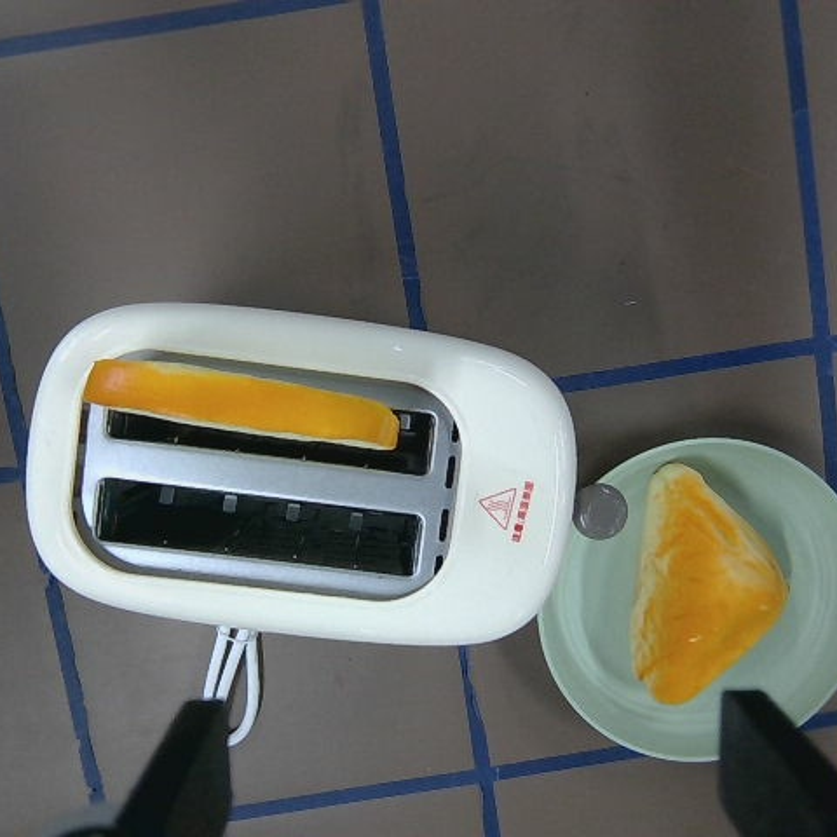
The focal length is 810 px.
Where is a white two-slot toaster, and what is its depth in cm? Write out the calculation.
Location: (429, 541)
Endpoints: (30, 442), (571, 506)
Span in pixels = sqrt((571 - 30)^2 + (506 - 442)^2) = 545 px
True span: about 21.8 cm
Depth = focal length * true span / span in pixels = 810 * 21.8 / 545 = 32.4 cm
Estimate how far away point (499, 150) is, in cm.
46.9
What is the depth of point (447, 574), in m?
0.326
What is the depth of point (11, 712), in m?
0.503
